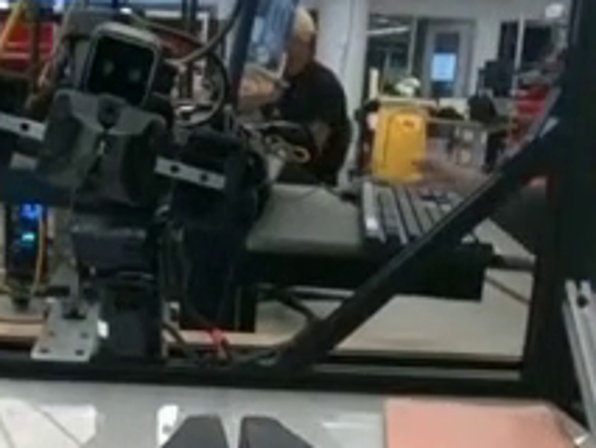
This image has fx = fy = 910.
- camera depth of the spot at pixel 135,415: 762 millimeters
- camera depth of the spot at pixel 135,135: 566 millimeters
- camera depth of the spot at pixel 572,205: 878 millimeters
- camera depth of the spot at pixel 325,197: 1797 millimeters
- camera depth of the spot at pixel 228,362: 891 millimeters
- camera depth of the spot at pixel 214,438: 98 millimeters
